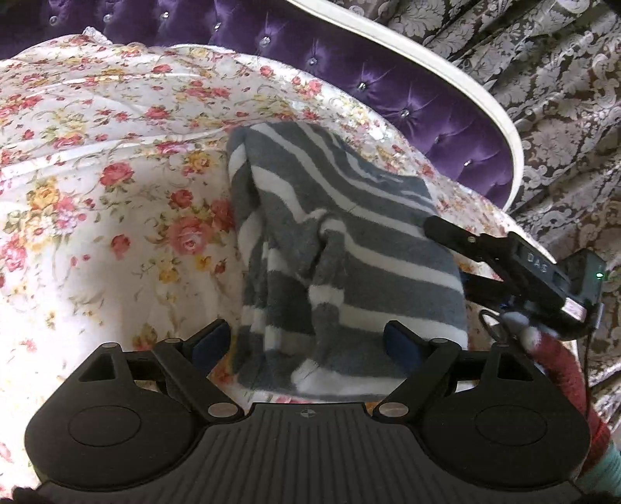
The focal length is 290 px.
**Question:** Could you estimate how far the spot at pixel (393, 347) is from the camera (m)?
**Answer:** Approx. 0.125 meters.

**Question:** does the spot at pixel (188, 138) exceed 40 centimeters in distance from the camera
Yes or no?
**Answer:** No.

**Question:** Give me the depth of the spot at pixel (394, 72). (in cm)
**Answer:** Approx. 42.2 centimeters.

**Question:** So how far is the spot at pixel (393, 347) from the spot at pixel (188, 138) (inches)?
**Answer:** Approx. 8.6 inches.

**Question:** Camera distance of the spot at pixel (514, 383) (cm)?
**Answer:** Approx. 6.0 centimeters.

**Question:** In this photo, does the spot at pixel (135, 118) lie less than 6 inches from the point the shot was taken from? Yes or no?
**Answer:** No.

